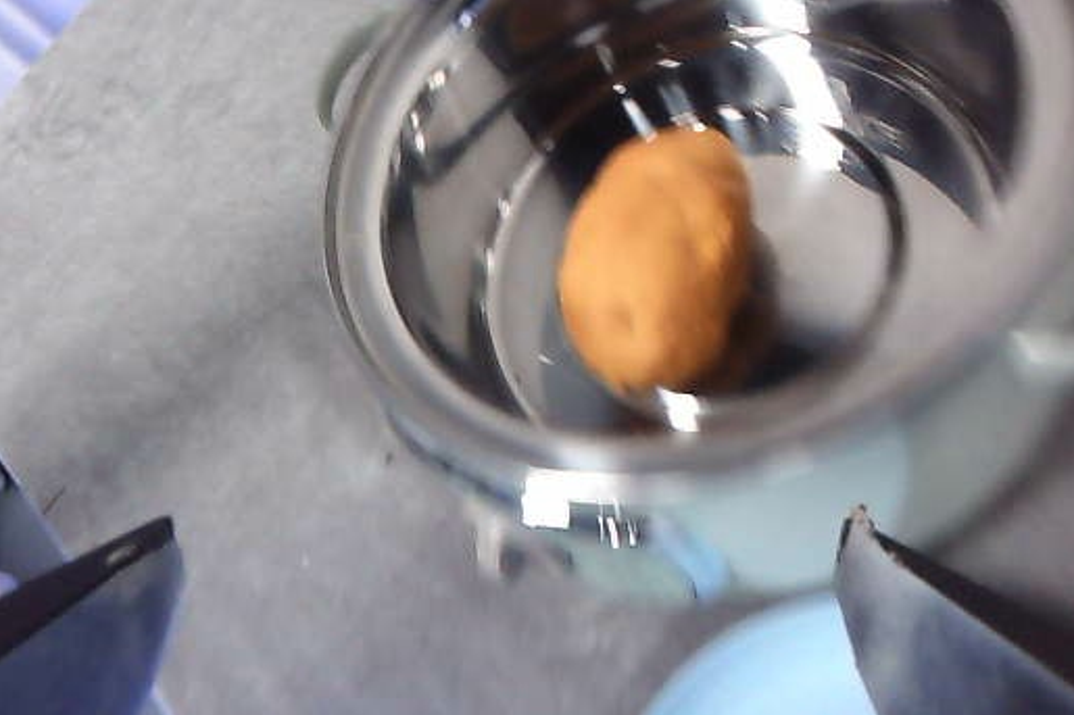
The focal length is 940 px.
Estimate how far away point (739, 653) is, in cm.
32.4
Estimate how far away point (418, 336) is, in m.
0.314
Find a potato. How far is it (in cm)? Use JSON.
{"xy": [657, 259], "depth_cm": 29.9}
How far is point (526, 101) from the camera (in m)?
0.377
